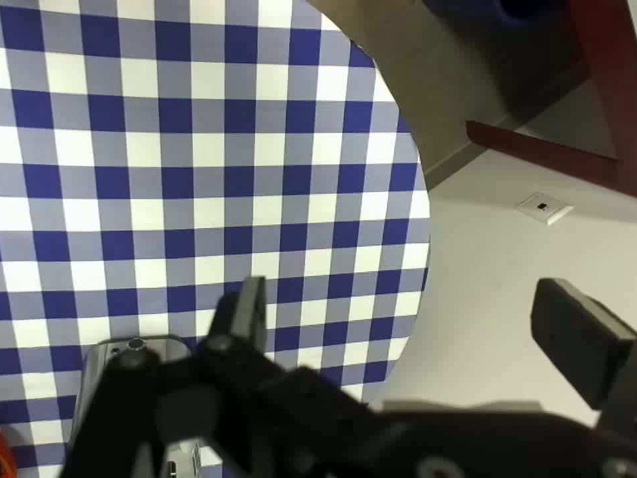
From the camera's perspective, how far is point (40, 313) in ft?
2.137

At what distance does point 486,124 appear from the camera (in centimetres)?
144.8

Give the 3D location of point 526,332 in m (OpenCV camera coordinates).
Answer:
(0.384, 0.174, 0.911)

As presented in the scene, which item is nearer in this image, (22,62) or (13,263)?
(22,62)

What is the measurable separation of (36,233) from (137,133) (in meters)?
0.184

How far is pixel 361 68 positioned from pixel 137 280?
0.419m

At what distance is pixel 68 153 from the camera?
587 mm

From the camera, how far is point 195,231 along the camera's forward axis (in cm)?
66.6

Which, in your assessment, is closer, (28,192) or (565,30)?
(28,192)

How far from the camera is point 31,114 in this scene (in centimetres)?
56.0

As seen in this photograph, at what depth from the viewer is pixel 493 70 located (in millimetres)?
1484

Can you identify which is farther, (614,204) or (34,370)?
(614,204)

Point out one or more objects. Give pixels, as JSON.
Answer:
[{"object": "toaster", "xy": [96, 362]}]

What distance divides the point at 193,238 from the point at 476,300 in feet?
2.087

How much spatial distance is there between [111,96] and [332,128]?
0.281 m

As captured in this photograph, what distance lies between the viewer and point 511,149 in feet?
4.534

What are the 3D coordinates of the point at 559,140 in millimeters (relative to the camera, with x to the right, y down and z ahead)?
(607, -249, 1249)

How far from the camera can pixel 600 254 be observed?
0.973 m
